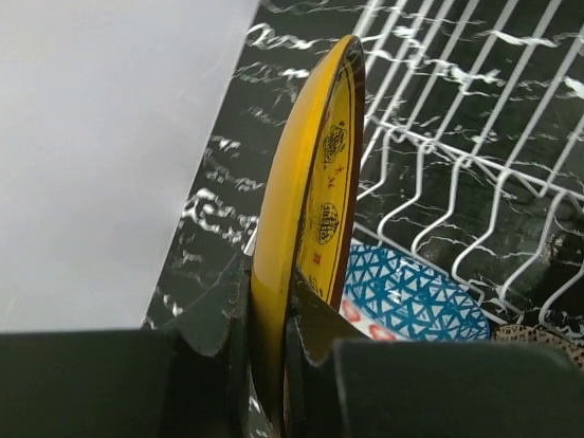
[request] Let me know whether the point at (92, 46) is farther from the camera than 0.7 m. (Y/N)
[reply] N
